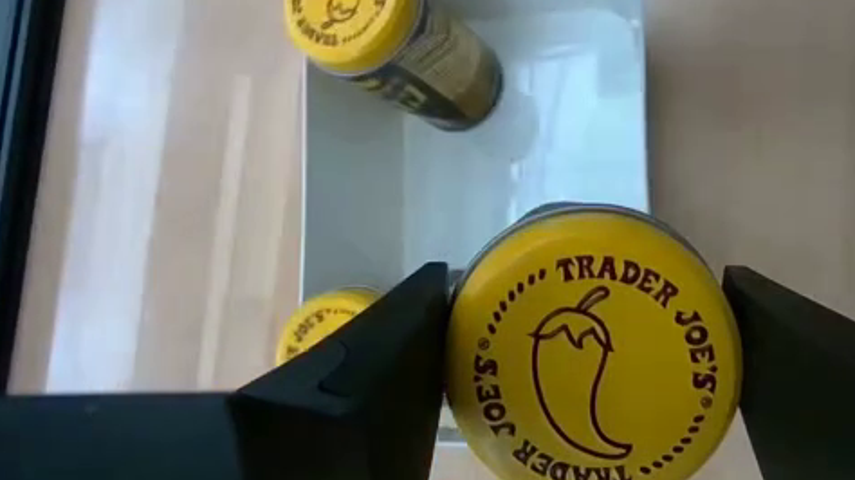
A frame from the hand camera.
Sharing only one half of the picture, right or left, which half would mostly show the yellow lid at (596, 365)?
right
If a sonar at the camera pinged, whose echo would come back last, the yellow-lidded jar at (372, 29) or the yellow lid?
the yellow-lidded jar
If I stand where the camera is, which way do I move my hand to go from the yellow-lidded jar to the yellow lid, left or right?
right
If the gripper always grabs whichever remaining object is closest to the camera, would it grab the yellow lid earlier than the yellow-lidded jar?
yes
